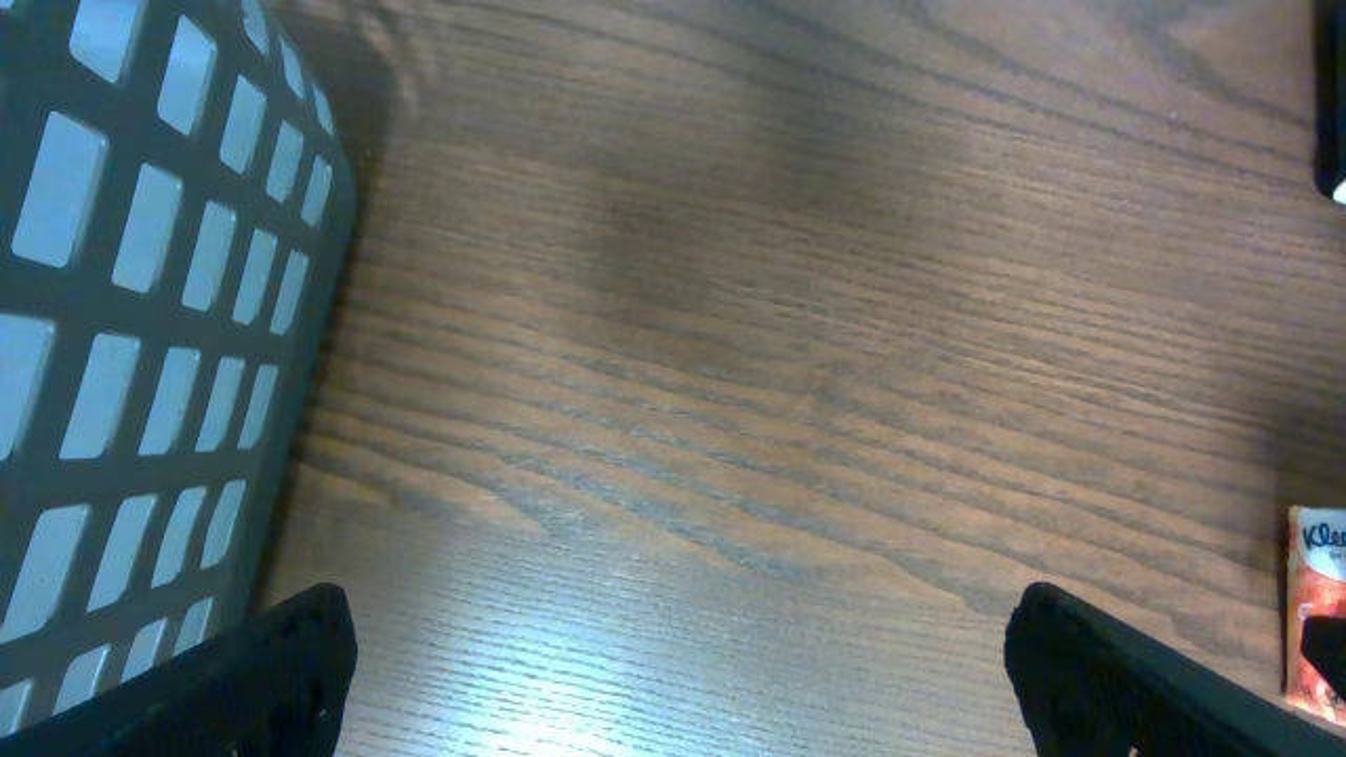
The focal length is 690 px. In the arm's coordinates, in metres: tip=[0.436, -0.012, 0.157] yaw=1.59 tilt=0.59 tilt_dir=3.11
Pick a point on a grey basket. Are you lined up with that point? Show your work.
Grey basket: at (179, 186)
Where the gripper would land: (660, 527)
Gap right in the picture ≈ -0.109 m
Gap up in the picture ≈ 0.081 m
Picture right, in the arm's axes = (cos(yaw), sin(yaw)) = (cos(1.59), sin(1.59)) = (-0.019, 1.000)
Picture up, in the arm's axes = (-sin(yaw), cos(yaw)) = (-1.000, -0.019)
Move = gap right × picture right + gap up × picture up = -0.109 × (-0.019, 1.000) + 0.081 × (-1.000, -0.019) = (-0.079, -0.111) m
Goal = tip + move = (0.436, -0.012) + (-0.079, -0.111) = (0.357, -0.123) m
Length of the move = √((-0.079)² + (-0.111)²) = 0.136 m
Lined up (within 0.02 m)? 0.136 ≥ 0.02, so no
